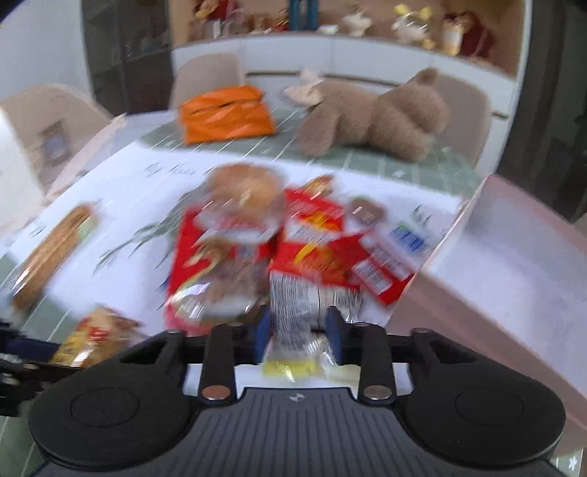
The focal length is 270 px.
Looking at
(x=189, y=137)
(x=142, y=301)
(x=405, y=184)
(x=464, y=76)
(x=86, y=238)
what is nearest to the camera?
(x=142, y=301)

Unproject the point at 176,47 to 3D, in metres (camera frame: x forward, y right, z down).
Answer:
(1.028, -0.619, -1.042)

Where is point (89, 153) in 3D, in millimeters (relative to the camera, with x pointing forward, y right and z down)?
(433, -440, -203)

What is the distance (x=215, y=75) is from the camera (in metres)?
0.960

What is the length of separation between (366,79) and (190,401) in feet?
4.061

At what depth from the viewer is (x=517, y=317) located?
183 millimetres

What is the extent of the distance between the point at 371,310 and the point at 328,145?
25.3 centimetres

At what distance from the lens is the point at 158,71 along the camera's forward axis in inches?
44.46

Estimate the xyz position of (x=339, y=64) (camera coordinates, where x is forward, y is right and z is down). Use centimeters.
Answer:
(96.4, 18.4, -78.2)

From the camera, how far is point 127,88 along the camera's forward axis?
1225 mm

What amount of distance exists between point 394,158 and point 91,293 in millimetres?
422

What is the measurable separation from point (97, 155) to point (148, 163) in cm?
19.9

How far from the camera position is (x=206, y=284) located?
17.9cm

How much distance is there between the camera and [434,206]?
29.6 cm

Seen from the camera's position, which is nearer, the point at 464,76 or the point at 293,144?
the point at 293,144

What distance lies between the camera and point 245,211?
0.209 meters

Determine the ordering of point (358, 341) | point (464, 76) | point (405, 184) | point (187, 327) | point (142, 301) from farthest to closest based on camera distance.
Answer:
1. point (464, 76)
2. point (405, 184)
3. point (142, 301)
4. point (187, 327)
5. point (358, 341)

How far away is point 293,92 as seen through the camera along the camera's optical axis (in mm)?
351

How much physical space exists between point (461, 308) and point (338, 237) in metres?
0.125

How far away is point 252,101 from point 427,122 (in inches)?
10.82

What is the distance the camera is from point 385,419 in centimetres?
4.7

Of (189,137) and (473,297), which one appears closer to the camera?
(473,297)

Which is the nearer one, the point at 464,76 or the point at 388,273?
the point at 388,273
